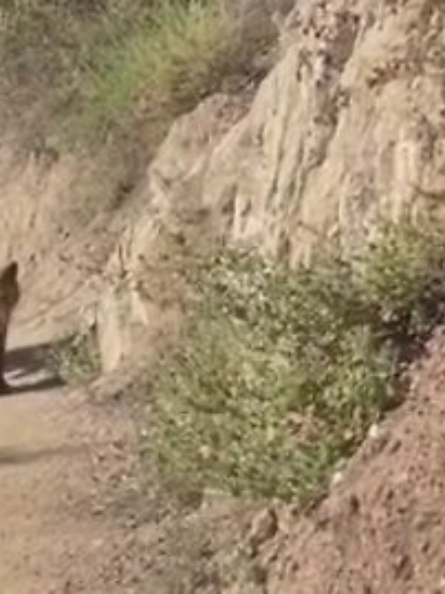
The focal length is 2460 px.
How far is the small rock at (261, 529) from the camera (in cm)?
932.8
